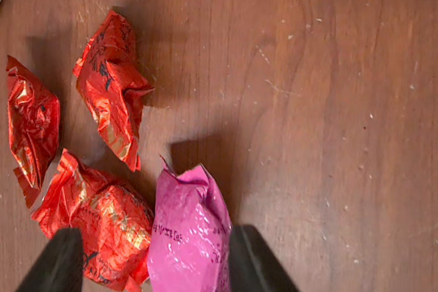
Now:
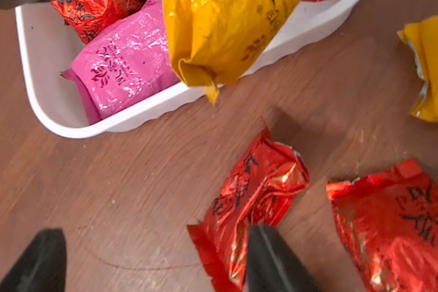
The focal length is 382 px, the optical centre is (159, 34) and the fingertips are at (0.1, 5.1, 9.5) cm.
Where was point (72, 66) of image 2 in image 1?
out of view
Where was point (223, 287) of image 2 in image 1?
[30, 197]
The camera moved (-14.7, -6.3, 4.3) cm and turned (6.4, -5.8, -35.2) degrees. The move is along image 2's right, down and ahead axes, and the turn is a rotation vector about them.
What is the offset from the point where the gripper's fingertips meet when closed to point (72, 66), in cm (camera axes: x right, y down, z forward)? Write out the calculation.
Match in image 1: out of view, so can't triangulate
Depth by eye: about 29.5 cm
Right of the camera: about -6.7 cm
Down from the camera: about 2.3 cm
From the fingertips = (right, down, depth) - fingertips = (-6.7, 2.3, 29.5) - (0.1, 5.1, 9.5) = (-6.8, -2.8, 20.0) cm
Between the fingers? no
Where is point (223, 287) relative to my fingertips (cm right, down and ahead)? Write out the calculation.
Match in image 1: (30, 197)
Lens distortion: small
Without the rotation = (30, 197) rotated by (-6.4, 5.8, 35.2) degrees = (-17, 144)
Shift in x = -17 - 223 = -240 px
Pixels from centre = -17 - 159 = -176 px
Depth = (focal length * move right - pixels from centre * move ahead) / shift = (382 * (-14.7) - (-176) * 4.3) / (-240) = (-5615.4 - (-756.8)) / (-240) = -4858.6 / (-240) = 20.2 cm
Right of the camera: about 3.4 cm
Down from the camera: about 12.5 cm
From the fingertips = (right, down, depth) - fingertips = (3.4, 12.5, 20.2) - (0.1, 5.1, 9.5) = (3.3, 7.4, 10.7) cm
Between the fingers? no
